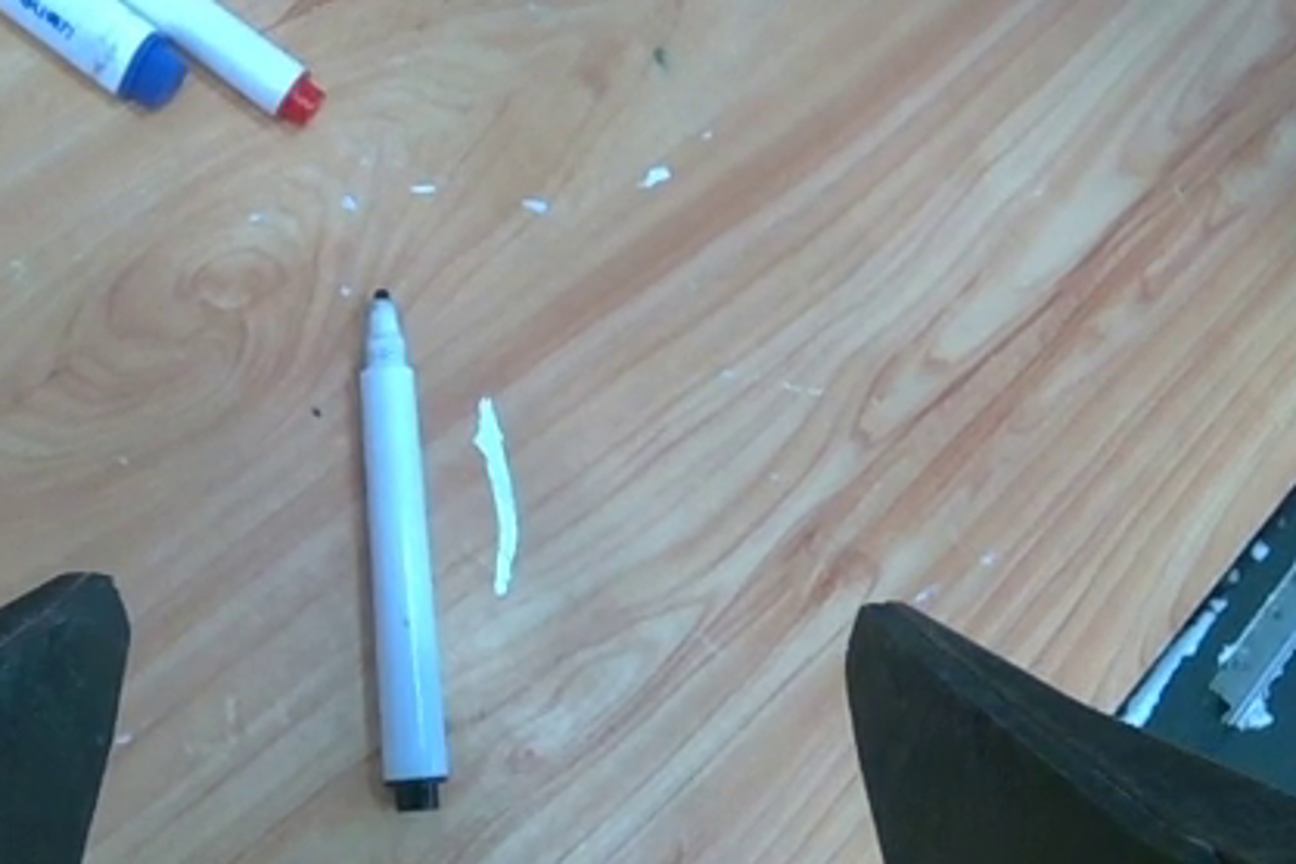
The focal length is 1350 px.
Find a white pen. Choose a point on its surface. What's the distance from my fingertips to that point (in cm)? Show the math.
Where the fingertips would meet: at (480, 628), depth: about 14.9 cm
White pen: at (393, 461), depth: about 21.8 cm
Ahead = object depth - fingertip depth = 21.8 - 14.9 = 6.9 cm
Right of the fingertips: about -1.4 cm
Down from the fingertips: about -1.8 cm
Distance = sqrt(ahead^2 + right^2 + down^2) = sqrt(6.9^2 + (-1.4)^2 + (-1.8)^2) = 7.3 cm
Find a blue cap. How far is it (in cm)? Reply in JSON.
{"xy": [156, 73], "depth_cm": 21.9}
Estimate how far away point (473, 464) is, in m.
0.230
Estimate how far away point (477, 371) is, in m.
0.234
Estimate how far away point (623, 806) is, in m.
0.224
